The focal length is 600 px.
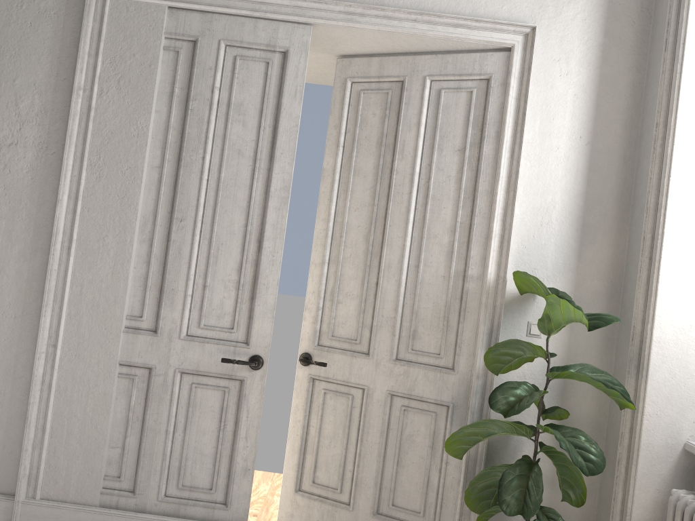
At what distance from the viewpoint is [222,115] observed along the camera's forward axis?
3.24 metres

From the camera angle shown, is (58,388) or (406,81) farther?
(406,81)

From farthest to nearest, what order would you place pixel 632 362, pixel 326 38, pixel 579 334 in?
1. pixel 326 38
2. pixel 579 334
3. pixel 632 362

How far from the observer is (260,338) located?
319 cm

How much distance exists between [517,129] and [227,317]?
71.9 inches

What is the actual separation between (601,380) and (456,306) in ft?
2.84

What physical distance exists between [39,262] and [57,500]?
1.26m

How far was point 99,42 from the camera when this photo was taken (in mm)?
3215

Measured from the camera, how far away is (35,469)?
10.3ft

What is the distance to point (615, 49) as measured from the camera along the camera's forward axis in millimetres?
3187

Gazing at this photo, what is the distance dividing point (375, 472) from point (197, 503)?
0.96 metres

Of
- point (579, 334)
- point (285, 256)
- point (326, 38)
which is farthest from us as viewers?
point (285, 256)

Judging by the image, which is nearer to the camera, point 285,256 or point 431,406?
point 431,406

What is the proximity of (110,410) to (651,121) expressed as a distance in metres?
3.17

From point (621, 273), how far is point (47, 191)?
306 cm

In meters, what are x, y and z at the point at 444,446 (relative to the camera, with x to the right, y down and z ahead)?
(0.52, 0.96, 3.21)

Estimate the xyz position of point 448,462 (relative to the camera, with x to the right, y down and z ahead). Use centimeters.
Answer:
(53, 104, 317)

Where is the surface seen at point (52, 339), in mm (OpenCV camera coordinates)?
(-1555, 390, 3173)

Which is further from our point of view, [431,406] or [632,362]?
[431,406]

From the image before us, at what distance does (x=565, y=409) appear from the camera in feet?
10.3

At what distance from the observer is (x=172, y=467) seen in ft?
10.5

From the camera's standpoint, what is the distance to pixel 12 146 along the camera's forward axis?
3.21m

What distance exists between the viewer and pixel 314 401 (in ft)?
11.6
